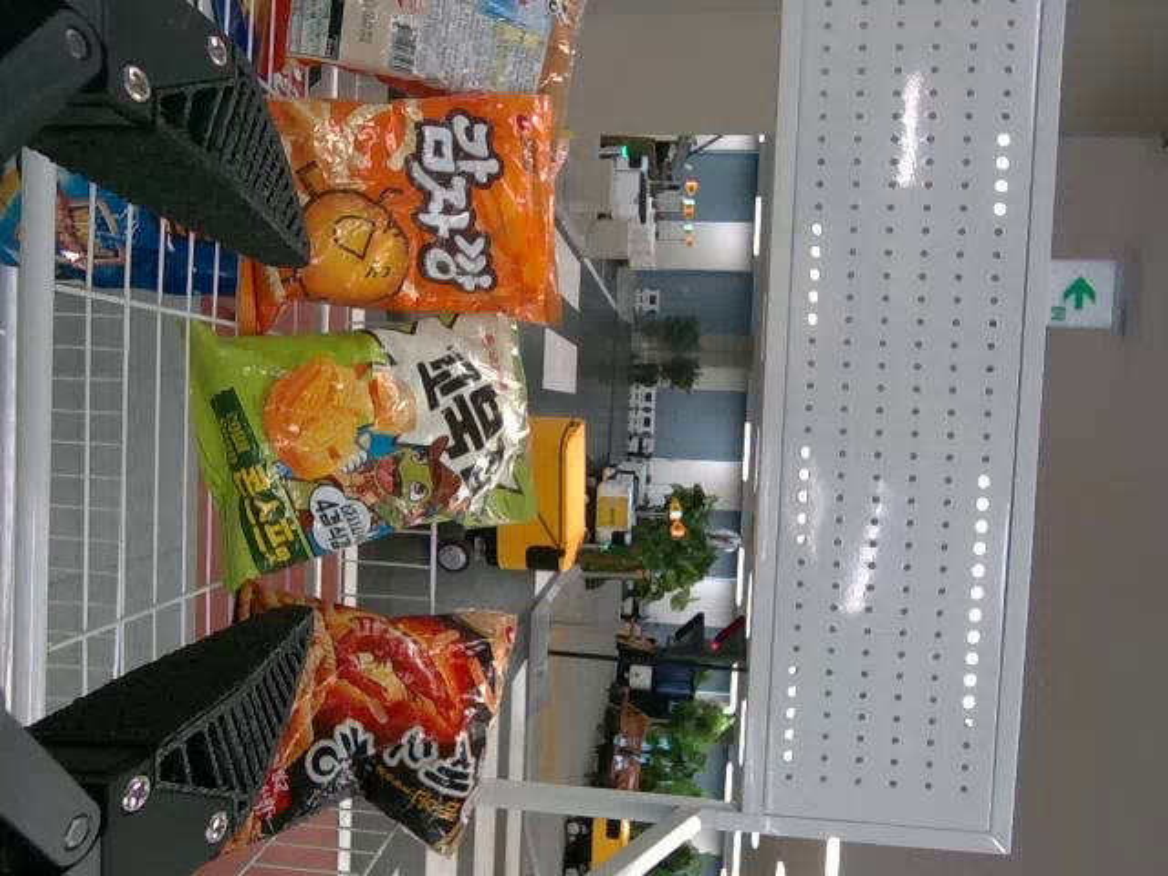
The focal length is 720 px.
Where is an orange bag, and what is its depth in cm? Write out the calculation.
Location: (427, 196)
Opposite edges: (395, 103), (400, 311)
Apparent size = √((400 − 395)² + (311 − 103)²) = 208 px
Physical size ≈ 13.2 cm
Depth = focal length × physical size ÷ apparent size = 720 × 13.2 ÷ 208 = 45.7 cm
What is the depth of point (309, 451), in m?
0.435
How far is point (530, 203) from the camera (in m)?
0.474
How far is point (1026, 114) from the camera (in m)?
0.501
